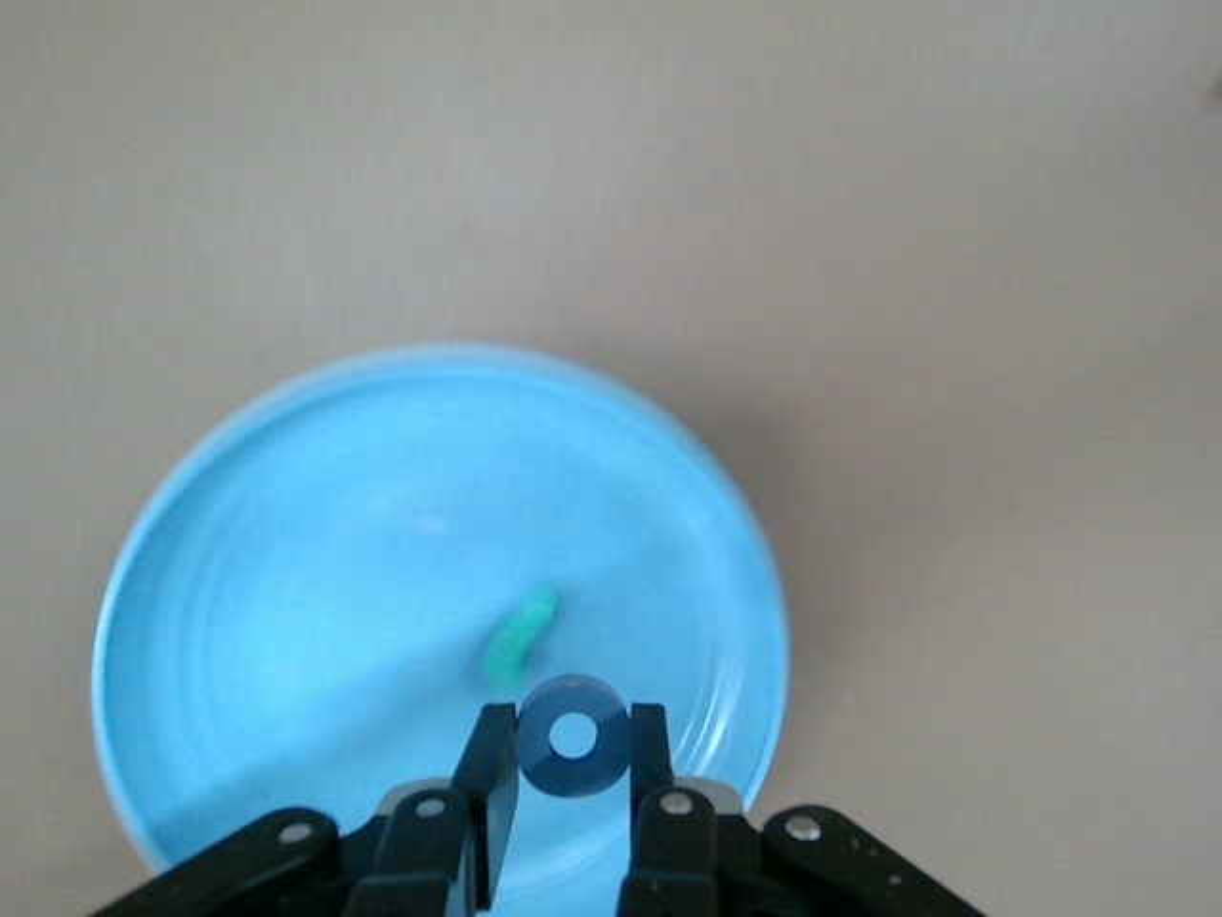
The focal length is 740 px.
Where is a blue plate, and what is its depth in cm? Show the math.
Position in the image: (316, 581)
Edges: (101, 630), (768, 554)
Span in pixels = √((768 - 101)² + (630 - 554)²) = 671 px
Physical span ≈ 18.7 cm
Distance from the camera = focal length · physical span / span in pixels = 740 · 18.7 / 671 = 20.6 cm
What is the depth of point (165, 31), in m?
0.202
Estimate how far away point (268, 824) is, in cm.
10.9
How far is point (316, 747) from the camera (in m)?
0.229
